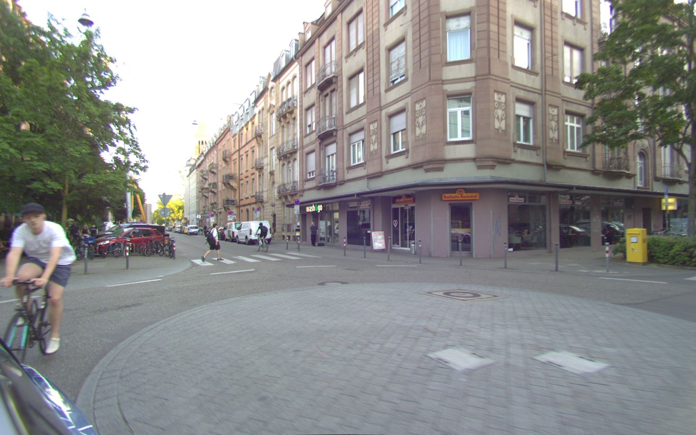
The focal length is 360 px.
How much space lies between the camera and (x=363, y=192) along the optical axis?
21408 mm

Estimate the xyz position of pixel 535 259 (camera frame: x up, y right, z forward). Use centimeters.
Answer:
(-173, 789, 1477)

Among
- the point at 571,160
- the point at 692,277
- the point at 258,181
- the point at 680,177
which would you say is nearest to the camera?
the point at 692,277

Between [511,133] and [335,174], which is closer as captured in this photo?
[511,133]

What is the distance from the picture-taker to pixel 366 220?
22241 mm

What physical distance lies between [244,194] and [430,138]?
34.6 meters

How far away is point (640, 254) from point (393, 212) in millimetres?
10676

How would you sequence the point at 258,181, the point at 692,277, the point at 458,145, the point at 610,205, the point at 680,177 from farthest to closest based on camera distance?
the point at 258,181
the point at 680,177
the point at 610,205
the point at 458,145
the point at 692,277

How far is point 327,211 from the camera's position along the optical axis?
25744mm

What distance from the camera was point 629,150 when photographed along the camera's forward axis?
21248 millimetres

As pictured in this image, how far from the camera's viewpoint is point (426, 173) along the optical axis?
16.7 meters

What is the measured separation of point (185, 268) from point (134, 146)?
5811 mm

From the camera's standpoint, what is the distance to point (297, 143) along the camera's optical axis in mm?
30712

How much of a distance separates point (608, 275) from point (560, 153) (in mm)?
8571

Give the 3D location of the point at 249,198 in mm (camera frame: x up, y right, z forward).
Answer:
(2186, -11541, 44735)

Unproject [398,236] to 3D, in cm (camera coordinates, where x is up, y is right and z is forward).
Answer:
(-110, 307, 2001)

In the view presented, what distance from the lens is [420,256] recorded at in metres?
14.2

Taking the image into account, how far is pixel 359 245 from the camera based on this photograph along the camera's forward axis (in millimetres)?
21737

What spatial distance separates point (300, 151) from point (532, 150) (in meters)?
18.1

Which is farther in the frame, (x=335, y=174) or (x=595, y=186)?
(x=335, y=174)

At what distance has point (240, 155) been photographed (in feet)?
160

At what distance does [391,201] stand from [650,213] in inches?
659

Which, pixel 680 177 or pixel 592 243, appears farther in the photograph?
pixel 680 177
